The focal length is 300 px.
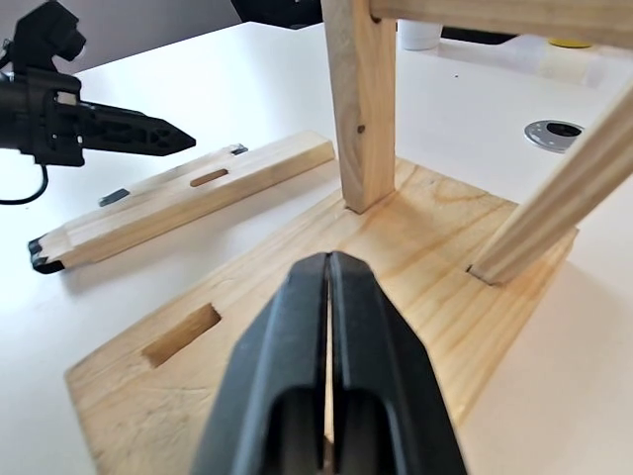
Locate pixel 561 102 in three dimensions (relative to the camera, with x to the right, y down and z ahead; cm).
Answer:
(25.6, -16.0, 31.9)

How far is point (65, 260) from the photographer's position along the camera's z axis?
0.207 metres

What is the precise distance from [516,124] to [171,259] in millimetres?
335

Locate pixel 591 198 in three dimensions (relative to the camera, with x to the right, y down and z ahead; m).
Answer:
(0.091, -0.018, 0.101)

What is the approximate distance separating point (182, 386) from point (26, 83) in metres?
0.214

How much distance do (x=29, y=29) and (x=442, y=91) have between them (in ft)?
1.239

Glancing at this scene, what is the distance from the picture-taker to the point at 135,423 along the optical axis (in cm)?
11.6

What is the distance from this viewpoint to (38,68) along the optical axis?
187 millimetres

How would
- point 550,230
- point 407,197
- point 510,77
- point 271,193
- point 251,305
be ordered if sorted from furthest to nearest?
point 510,77, point 271,193, point 407,197, point 251,305, point 550,230

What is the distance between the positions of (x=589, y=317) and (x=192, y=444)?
0.640ft

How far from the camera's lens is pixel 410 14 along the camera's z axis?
126 millimetres

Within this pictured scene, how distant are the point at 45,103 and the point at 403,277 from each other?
245 millimetres

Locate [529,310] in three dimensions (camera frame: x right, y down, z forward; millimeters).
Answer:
(94, 26, 136)

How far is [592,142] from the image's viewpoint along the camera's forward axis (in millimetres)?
93

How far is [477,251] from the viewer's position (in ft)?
0.525

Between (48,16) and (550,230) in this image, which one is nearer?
(550,230)

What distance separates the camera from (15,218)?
0.268m

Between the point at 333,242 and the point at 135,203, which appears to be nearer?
the point at 333,242

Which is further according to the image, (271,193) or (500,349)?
(271,193)

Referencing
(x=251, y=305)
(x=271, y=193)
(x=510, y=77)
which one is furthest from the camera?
(x=510, y=77)

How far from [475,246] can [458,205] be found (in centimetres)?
3.5

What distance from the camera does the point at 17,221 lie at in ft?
0.867

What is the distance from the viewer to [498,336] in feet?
0.421
